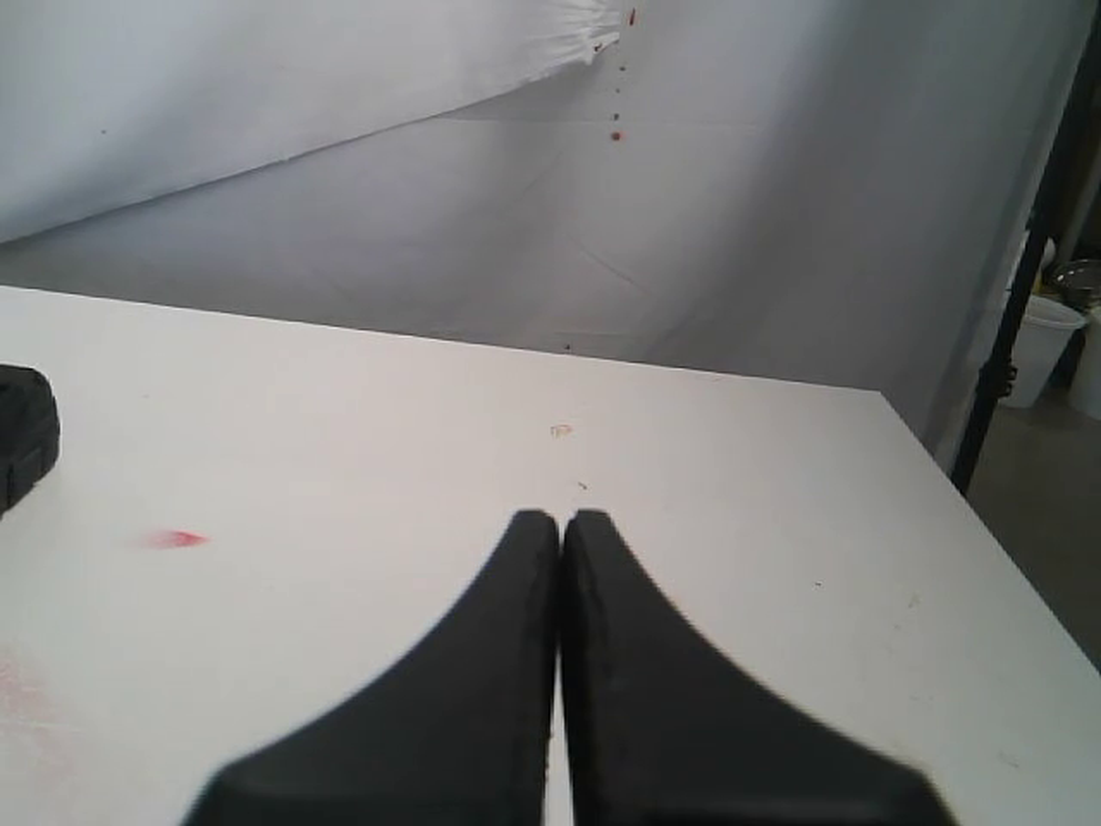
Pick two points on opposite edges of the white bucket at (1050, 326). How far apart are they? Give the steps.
True size ≈ 32.3 cm
Opposite edges: (1026, 406), (1059, 303)
Size in pixels = √((1059 − 1026)² + (406 − 303)²) = 108 px
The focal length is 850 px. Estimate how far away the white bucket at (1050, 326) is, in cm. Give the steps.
Depth = focal length × true size / size in pixels = 850 × 32.3 / 108 = 254.2 cm
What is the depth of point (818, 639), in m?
0.44
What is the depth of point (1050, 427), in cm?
249.0
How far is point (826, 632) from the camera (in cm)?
45.0
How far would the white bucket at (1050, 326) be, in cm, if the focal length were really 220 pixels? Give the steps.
Depth = focal length × true size / size in pixels = 220 × 32.3 / 108 = 65.8 cm
